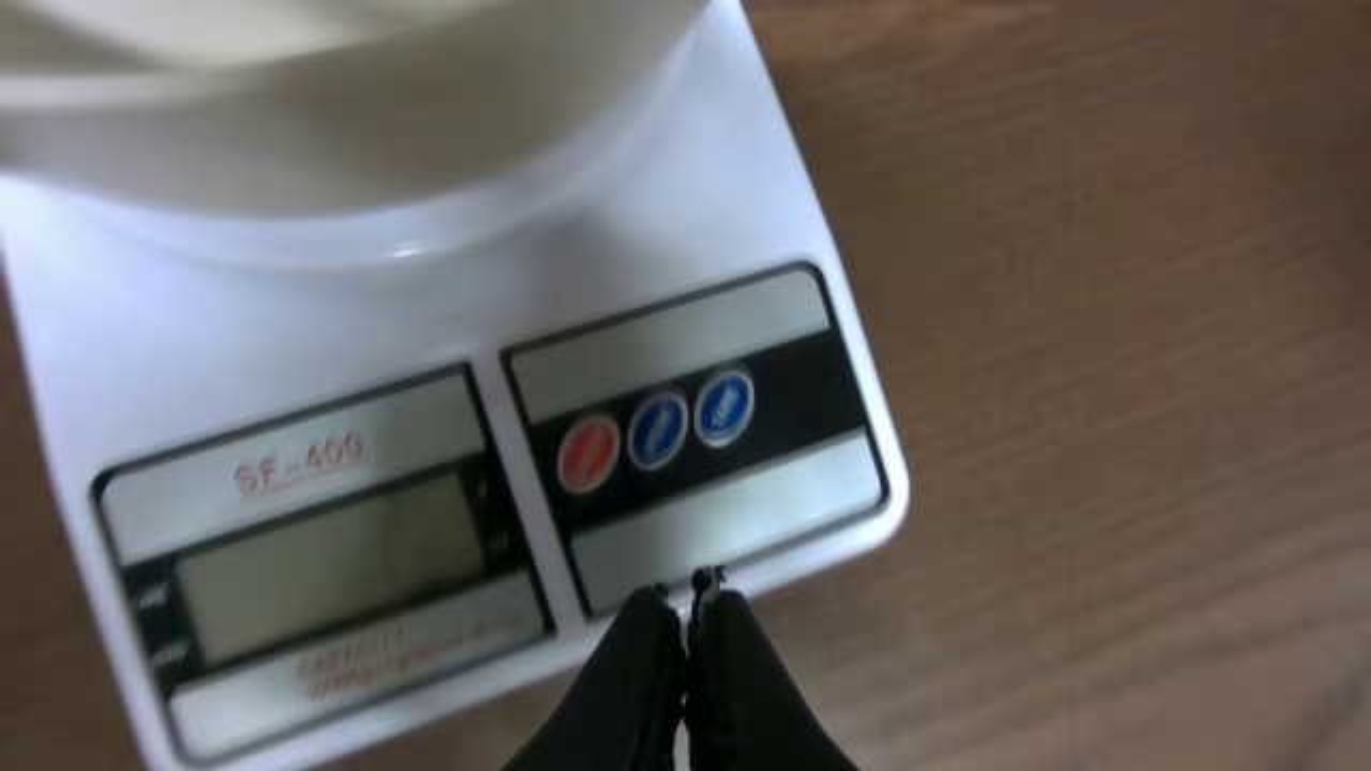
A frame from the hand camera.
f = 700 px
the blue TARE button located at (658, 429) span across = 0.012 m
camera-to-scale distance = 0.131 m
